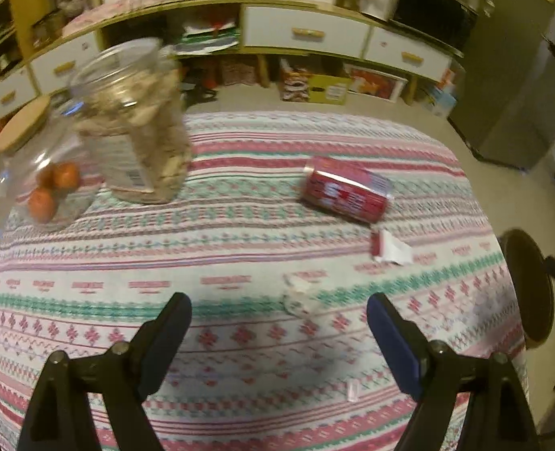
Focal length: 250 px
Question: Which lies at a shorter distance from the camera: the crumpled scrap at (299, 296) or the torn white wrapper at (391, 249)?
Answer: That's the crumpled scrap.

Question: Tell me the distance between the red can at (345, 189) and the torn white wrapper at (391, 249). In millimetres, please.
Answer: I'd say 80 mm.

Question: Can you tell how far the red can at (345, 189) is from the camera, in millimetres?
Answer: Looks like 217 mm.

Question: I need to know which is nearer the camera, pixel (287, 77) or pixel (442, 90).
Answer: Pixel (287, 77) is nearer the lens.

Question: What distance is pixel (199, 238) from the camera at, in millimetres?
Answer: Roughly 216 mm from the viewpoint.

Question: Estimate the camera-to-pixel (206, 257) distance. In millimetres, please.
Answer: Approximately 208 mm.

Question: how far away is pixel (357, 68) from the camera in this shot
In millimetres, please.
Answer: Roughly 882 mm.

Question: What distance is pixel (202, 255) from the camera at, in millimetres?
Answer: Close to 208 mm.

